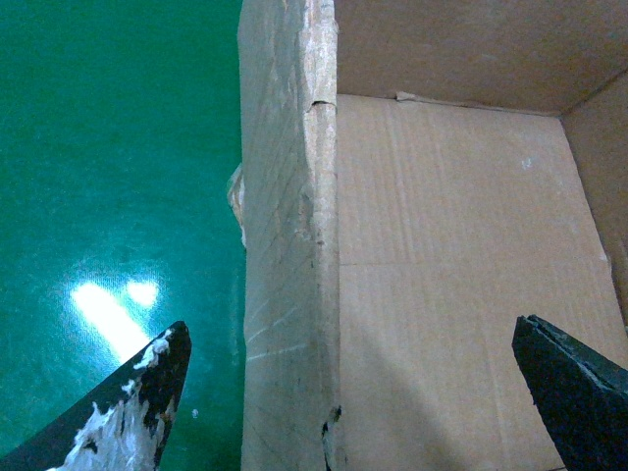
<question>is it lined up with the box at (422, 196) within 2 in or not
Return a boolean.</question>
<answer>False</answer>
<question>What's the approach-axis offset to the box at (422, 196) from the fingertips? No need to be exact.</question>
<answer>21 cm</answer>
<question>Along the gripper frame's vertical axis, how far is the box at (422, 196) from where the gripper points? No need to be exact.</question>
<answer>Down by 6 cm</answer>
